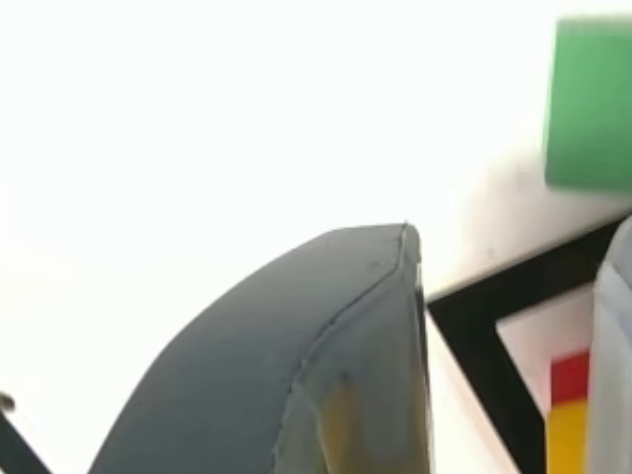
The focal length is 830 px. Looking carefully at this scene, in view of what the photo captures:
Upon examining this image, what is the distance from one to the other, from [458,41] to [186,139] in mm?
92

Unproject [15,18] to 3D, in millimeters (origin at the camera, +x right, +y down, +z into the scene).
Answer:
(-92, -67, 275)

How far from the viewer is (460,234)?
0.866ft

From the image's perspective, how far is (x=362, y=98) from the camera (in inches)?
10.10

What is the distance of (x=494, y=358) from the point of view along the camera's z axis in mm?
276

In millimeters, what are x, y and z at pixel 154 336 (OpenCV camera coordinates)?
(-57, 36, 305)

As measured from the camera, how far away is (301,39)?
255 millimetres

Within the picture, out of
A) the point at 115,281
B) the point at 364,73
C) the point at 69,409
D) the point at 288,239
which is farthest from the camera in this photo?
the point at 69,409

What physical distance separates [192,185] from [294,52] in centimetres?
5.7

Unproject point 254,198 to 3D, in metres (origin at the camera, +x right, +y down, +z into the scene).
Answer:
(-0.019, -0.012, 0.277)

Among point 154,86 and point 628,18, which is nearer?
point 628,18

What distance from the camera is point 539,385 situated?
0.903ft

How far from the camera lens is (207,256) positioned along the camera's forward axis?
0.945 feet

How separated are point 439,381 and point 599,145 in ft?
0.367

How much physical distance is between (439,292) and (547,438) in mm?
60

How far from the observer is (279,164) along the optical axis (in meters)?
0.270

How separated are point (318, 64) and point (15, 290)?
0.461 ft

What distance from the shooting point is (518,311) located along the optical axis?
268 mm

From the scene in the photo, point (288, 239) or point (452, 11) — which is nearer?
point (452, 11)

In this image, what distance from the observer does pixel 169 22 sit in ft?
0.864

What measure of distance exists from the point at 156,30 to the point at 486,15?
0.100 m

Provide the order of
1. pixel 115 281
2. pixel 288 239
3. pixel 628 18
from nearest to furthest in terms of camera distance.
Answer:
pixel 628 18 < pixel 288 239 < pixel 115 281

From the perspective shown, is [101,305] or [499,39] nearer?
[499,39]
